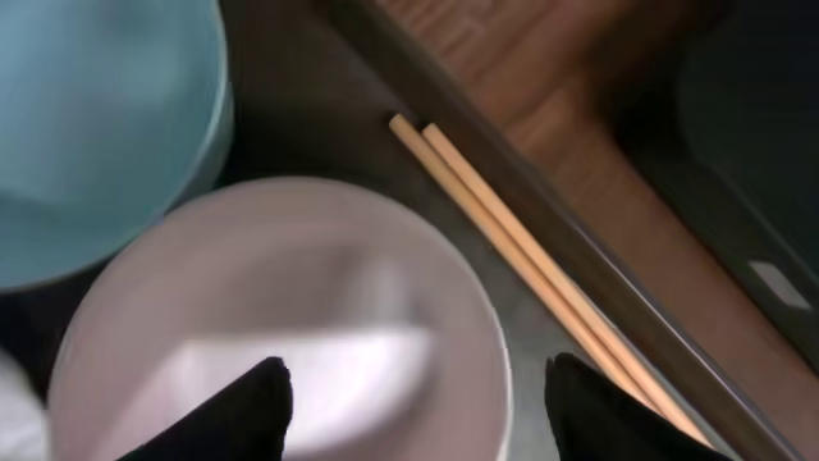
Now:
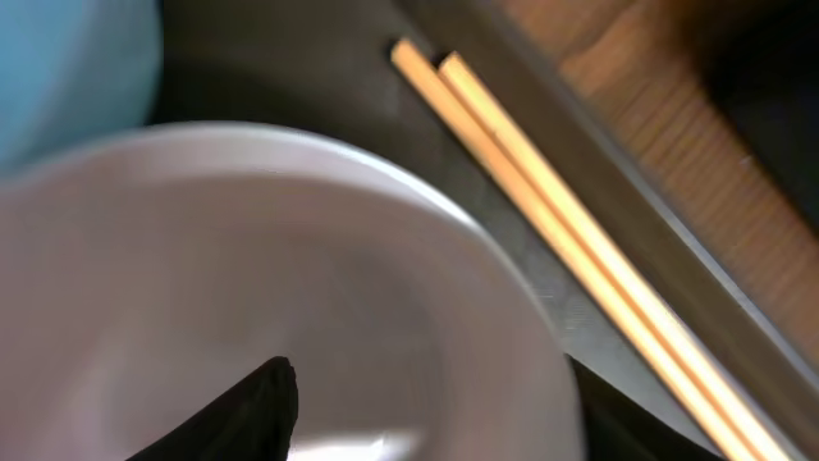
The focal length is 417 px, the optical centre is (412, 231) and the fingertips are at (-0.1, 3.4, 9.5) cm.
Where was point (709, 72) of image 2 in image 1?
[618, 133]
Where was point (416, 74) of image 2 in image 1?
[406, 137]
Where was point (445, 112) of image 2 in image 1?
[427, 163]
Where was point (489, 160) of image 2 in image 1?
[457, 197]
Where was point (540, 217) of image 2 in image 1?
[496, 236]
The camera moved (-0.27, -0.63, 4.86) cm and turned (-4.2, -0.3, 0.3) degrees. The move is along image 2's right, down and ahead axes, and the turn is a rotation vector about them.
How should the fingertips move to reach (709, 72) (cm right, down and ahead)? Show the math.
Match in image 1: (618, 133)
Lens distortion: small
Corrected for the turn = (618, 133) rotated by (4.2, 0.3, -0.3) degrees = (624, 99)
Shift in x = 624 - 709 = -85 px
Pixels from centre = 624 - 412 = 212 px
Depth = (focal length * move right - pixels from centre * move ahead) / shift = (417 * (-0.27) - 212 * 4.86) / (-85) = (-112.59 - 1030.32) / (-85) = -1142.91 / (-85) = 13.4 cm
Right of the camera ≈ 9.7 cm
Down from the camera ≈ -5.2 cm
Offset = (right, down, depth) - fingertips = (9.7, -5.2, 13.4) - (-0.1, 3.4, 9.5) = (9.8, -8.6, 3.9) cm
Is that point where the fingertips would close? no
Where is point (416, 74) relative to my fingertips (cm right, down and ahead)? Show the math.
Match in image 1: (406, 137)
Lens distortion: small
Corrected for the turn = (406, 137) rotated by (4.2, 0.3, -0.3) degrees = (408, 104)
Shift in y = 104 - 74 = 30 px
Pixels from centre = 104 - 231 = -127 px
Depth = (focal length * move down - pixels from centre * move ahead) / shift = (417 * (-0.63) - (-127) * 4.86) / 30 = (-262.71 - (-617.22)) / 30 = 354.51 / 30 = 11.8 cm
Right of the camera = (x - centre x) * depth / focal length = (416 - 412) * 11.8 / 417 = 0.1 cm
Down from the camera = (y - centre y) * depth / focal length = (74 - 231) * 11.8 / 417 = -4.4 cm
Offset = (right, down, depth) - fingertips = (0.1, -4.4, 11.8) - (-0.1, 3.4, 9.5) = (0.2, -7.8, 2.3) cm
Is that point where the fingertips would close? no
